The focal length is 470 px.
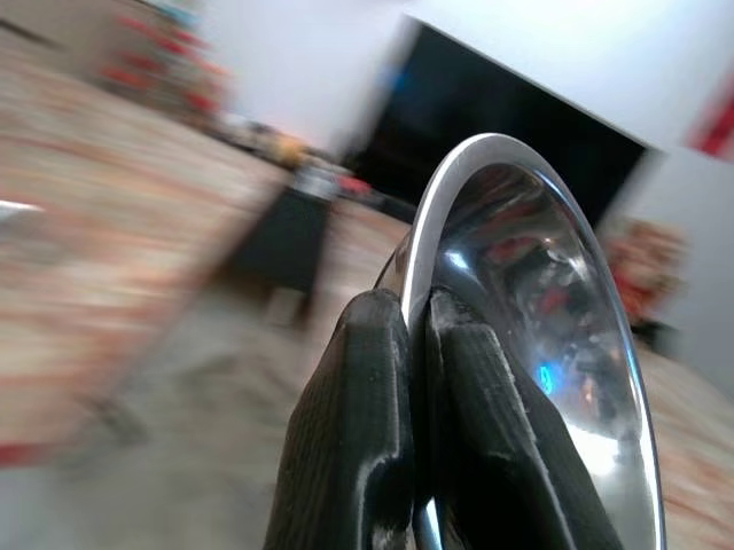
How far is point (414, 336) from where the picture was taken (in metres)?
0.086

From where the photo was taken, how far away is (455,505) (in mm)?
63

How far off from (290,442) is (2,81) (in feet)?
3.411

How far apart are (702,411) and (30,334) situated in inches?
38.16

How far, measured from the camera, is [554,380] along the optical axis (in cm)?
20.7

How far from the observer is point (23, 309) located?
0.318m

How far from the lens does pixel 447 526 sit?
6.5 cm

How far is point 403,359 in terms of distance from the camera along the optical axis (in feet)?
0.228

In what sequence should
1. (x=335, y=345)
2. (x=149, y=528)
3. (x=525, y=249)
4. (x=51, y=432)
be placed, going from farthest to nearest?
(x=149, y=528), (x=51, y=432), (x=525, y=249), (x=335, y=345)

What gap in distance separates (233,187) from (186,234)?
31.5cm

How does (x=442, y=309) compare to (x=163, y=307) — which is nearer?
(x=442, y=309)

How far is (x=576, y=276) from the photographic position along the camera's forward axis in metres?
0.205

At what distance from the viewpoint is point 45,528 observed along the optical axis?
0.695 m

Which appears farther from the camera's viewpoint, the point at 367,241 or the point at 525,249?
the point at 367,241

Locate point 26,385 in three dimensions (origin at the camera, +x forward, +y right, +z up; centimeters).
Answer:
(26.8, -19.9, -6.3)

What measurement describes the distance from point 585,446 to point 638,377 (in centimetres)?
4.0

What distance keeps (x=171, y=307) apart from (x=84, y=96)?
72.2 centimetres

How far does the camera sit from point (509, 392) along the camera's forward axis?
0.063 meters

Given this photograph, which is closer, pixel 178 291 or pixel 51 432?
pixel 51 432

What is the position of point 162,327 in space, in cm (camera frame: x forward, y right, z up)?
(37.6, -16.9, -4.1)

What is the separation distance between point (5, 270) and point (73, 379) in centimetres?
12.4

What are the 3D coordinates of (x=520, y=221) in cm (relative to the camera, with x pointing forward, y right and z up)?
(18.6, 5.9, 2.2)

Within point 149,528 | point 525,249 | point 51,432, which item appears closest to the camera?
point 525,249
